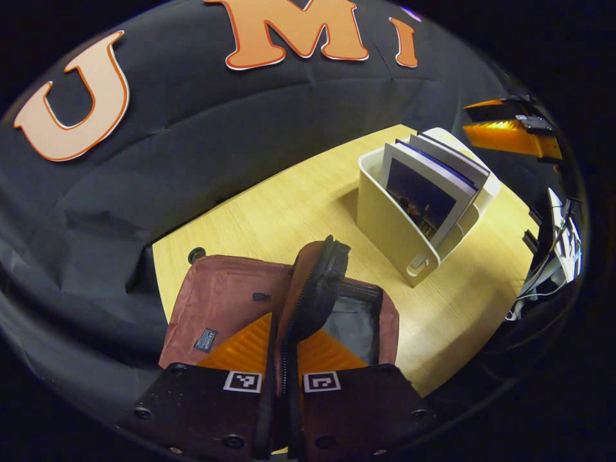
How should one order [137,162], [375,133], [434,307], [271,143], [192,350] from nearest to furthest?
[192,350] < [137,162] < [434,307] < [271,143] < [375,133]

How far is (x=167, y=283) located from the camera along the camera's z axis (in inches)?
17.06

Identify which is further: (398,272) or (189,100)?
(398,272)

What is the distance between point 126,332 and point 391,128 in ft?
4.24

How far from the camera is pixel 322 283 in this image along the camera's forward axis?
0.442ft

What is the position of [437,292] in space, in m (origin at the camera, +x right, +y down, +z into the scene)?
(0.289, 0.148, 0.363)

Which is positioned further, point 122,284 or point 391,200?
point 122,284

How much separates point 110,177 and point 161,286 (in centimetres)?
35.0

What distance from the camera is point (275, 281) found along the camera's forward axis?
13.76 inches

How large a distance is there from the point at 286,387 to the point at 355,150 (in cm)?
72.2

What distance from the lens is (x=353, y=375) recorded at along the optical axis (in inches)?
2.52

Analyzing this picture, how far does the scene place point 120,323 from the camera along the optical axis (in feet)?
1.15

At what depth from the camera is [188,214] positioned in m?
0.51

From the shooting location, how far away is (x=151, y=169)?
32.0 centimetres

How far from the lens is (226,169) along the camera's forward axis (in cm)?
45.2

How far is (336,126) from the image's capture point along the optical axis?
1.746 ft

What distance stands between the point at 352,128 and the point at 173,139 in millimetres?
524

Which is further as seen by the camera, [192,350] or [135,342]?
[135,342]

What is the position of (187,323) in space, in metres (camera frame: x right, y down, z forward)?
(-0.202, 0.184, 0.273)

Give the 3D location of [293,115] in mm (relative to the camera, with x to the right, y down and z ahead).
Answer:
(-23, -312, 413)

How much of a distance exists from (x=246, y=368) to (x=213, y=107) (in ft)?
1.42

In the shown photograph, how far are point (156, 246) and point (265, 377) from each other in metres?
0.64

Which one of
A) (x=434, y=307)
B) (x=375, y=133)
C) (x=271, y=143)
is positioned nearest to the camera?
(x=434, y=307)
